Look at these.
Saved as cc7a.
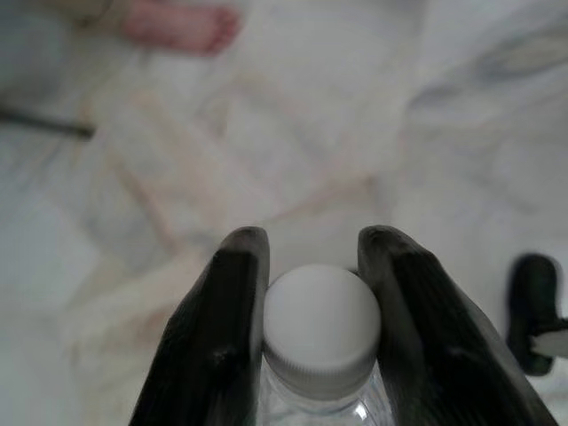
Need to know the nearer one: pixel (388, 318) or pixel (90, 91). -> pixel (388, 318)
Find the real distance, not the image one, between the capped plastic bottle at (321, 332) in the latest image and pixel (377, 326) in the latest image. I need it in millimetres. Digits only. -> 12
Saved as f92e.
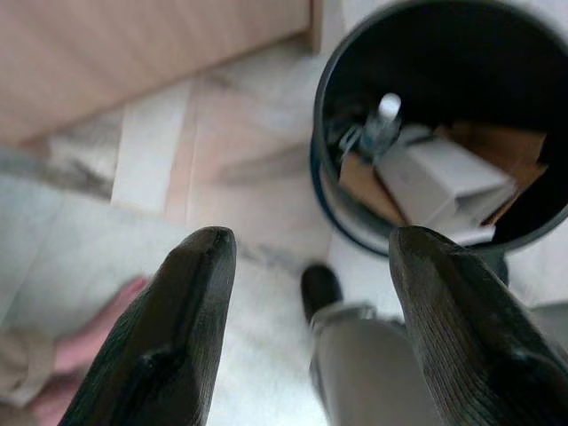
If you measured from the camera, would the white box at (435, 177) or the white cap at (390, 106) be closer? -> white box
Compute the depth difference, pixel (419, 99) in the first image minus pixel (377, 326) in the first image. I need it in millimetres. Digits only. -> 582
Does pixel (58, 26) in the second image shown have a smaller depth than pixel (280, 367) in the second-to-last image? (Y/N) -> N
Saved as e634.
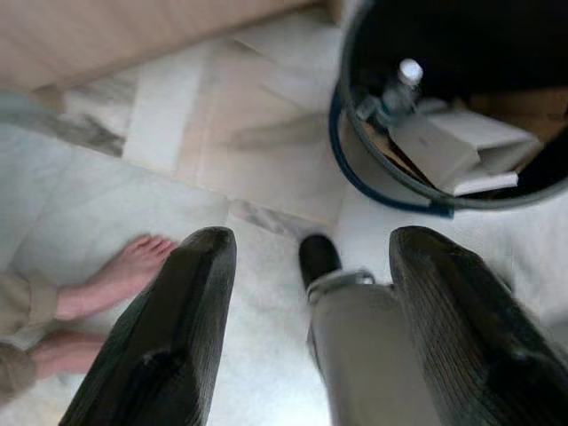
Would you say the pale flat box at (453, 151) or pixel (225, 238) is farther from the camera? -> pale flat box at (453, 151)
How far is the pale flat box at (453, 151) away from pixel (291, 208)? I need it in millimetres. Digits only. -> 284
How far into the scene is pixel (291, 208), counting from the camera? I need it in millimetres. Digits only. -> 633
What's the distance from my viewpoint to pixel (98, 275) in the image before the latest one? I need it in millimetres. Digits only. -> 651
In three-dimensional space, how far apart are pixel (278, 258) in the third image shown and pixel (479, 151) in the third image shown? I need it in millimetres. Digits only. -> 346
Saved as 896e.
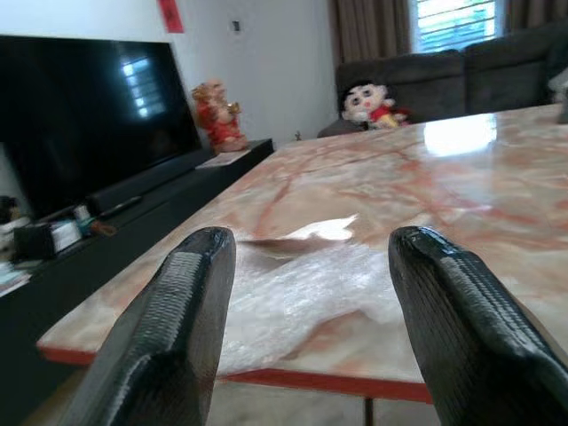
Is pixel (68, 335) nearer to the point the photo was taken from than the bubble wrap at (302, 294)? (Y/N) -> N
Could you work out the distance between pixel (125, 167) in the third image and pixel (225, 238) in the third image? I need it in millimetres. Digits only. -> 641
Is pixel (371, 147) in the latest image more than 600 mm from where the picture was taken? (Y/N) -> Y
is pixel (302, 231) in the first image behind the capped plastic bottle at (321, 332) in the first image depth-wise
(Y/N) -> Y
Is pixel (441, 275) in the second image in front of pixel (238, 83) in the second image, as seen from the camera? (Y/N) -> Y
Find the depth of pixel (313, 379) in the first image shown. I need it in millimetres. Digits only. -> 73
